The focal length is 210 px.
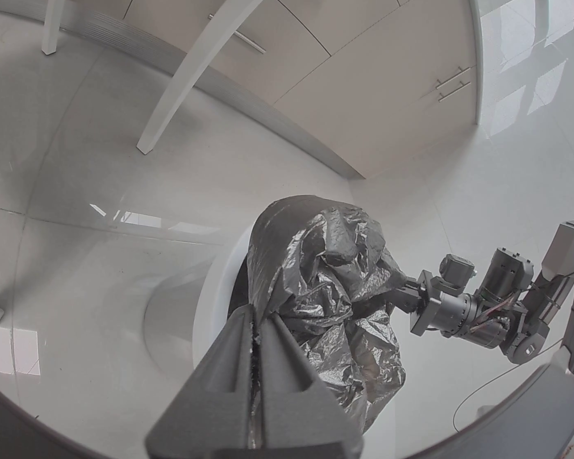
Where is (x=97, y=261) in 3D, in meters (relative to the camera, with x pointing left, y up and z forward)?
(0.271, -0.056, 0.234)

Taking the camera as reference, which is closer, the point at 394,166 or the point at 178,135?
the point at 178,135

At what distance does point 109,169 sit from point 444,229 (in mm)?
1239

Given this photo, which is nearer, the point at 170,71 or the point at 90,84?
the point at 90,84

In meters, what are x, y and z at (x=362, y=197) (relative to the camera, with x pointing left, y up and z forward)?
(-0.435, 0.175, 1.187)

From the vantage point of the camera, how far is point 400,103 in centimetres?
64.2

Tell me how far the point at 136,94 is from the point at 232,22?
1.103 ft

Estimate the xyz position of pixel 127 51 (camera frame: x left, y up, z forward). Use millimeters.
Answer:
(388, 442, 318)

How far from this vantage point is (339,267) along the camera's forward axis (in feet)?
0.349

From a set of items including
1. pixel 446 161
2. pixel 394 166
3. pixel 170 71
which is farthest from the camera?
pixel 394 166

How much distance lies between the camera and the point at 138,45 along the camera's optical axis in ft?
1.034

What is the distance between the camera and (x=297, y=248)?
0.086 meters

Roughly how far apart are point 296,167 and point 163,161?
529mm

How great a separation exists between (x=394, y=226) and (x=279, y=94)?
87.2cm

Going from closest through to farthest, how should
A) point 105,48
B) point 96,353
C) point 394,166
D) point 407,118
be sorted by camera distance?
point 96,353 → point 105,48 → point 407,118 → point 394,166

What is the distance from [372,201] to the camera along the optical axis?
1.150m

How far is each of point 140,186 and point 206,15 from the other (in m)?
0.381

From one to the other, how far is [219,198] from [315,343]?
41.7 cm

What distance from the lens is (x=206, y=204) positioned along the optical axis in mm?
424

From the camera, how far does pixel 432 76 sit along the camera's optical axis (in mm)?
524

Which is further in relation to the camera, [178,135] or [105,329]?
[178,135]

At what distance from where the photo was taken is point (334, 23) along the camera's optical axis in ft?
1.148

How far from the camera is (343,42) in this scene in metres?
0.400
